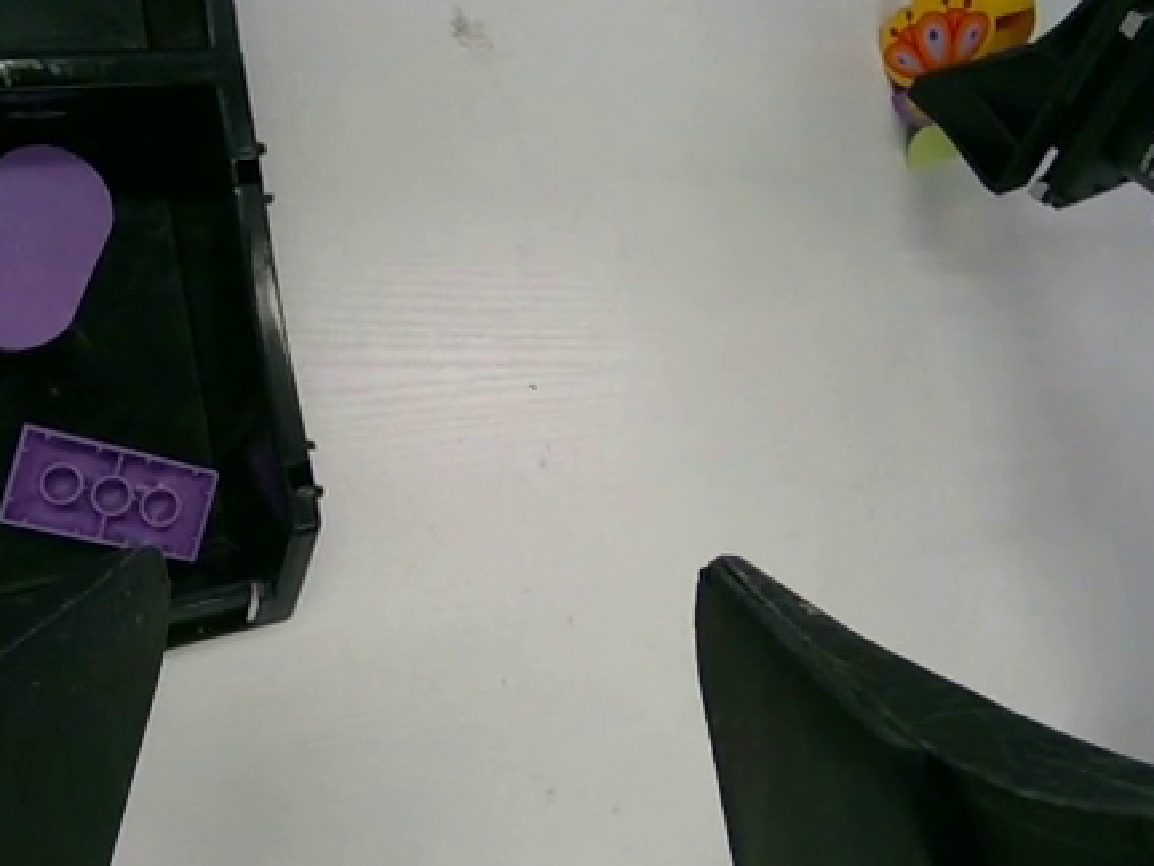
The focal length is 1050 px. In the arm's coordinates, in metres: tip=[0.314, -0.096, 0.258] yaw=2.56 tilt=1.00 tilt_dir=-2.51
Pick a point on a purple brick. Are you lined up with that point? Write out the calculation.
Purple brick: at (84, 490)
Going straight down, the gripper lands at: (135, 519)
Gap right in the image ≈ -0.016 m
Gap up in the image ≈ 0.010 m
Image right, in the arm's axes = (cos(yaw), sin(yaw)) = (cos(2.56), sin(2.56)) = (-0.836, 0.549)
Image up, in the arm's axes = (-sin(yaw), cos(yaw)) = (-0.549, -0.836)
Move = gap right × image right + gap up × image up = -0.016 × (-0.836, 0.549) + 0.010 × (-0.549, -0.836) = (0.008, -0.017) m
Target = tip + move = (0.314, -0.096) + (0.008, -0.017) = (0.322, -0.113) m
Distance to move = √(0.008² + (-0.017)²) = 0.019 m
Lined up (within 0.02 m)? 0.019 < 0.02, so yes
